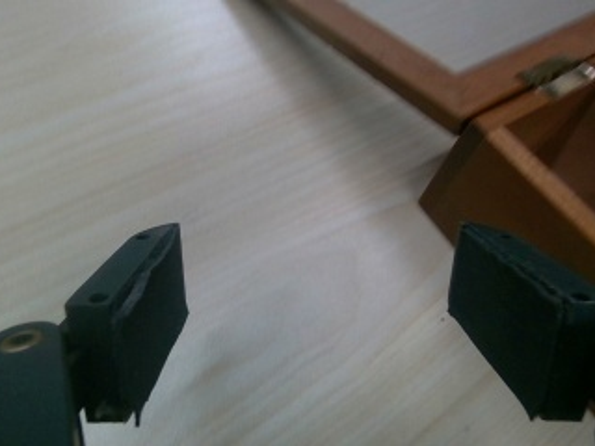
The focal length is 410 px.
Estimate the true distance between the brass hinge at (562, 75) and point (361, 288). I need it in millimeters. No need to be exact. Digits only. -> 102
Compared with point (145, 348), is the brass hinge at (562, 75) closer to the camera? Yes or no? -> no
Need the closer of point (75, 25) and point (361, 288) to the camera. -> point (361, 288)
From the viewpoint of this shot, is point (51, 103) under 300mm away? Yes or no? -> yes
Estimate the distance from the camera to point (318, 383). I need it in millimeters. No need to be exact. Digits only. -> 137
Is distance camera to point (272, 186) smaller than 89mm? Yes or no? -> no
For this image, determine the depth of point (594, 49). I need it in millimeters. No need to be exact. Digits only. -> 150
